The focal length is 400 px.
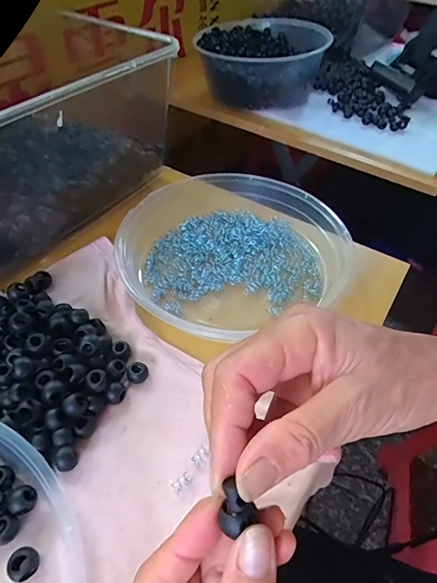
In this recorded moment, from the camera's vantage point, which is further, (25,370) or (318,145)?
(318,145)

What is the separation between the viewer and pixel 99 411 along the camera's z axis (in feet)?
0.90

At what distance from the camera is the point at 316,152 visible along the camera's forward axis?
635mm

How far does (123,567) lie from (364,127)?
674mm

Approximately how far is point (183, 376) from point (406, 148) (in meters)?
0.58

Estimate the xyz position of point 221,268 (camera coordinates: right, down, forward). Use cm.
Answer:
(0.3, -2.1, 37.0)

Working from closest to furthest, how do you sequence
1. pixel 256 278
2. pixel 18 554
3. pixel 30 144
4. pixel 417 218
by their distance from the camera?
pixel 18 554, pixel 256 278, pixel 30 144, pixel 417 218

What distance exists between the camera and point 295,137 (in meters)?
0.66

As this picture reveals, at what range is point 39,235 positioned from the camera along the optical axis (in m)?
0.36

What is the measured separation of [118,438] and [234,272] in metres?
0.17

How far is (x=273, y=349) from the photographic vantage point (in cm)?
17.0

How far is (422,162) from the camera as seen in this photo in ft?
2.23

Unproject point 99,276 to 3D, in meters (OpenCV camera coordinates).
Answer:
(-0.107, -0.013, 0.359)

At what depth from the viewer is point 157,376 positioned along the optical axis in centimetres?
30.0

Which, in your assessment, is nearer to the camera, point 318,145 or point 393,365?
point 393,365

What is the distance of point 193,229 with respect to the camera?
40.5 centimetres

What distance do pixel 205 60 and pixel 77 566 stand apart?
0.70 metres

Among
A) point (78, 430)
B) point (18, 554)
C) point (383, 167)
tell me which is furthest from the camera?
point (383, 167)

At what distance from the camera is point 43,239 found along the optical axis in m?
0.37

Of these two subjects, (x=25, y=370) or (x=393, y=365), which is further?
(x=25, y=370)

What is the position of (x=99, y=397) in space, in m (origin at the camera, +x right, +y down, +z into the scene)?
(-0.083, 0.074, 0.278)

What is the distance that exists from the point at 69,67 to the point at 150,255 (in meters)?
0.47
